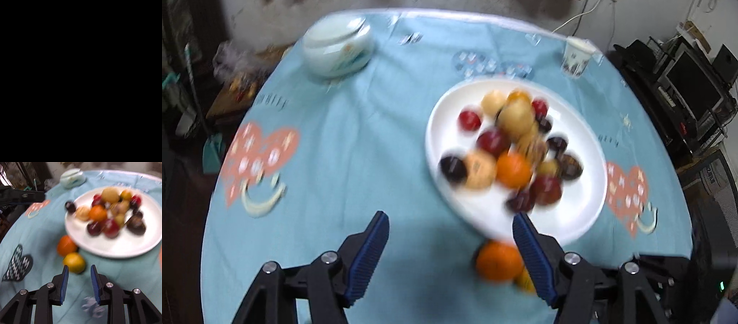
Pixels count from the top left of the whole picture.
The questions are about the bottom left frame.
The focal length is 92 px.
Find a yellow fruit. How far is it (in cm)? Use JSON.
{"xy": [74, 262], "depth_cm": 15.5}
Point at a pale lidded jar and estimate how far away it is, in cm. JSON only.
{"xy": [73, 178], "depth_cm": 35.3}
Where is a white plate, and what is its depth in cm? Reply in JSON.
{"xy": [111, 248], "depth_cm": 17.2}
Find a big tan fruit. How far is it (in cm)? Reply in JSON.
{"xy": [110, 194], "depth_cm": 18.7}
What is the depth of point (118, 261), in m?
0.161
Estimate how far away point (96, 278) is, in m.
0.088
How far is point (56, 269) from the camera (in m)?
0.192
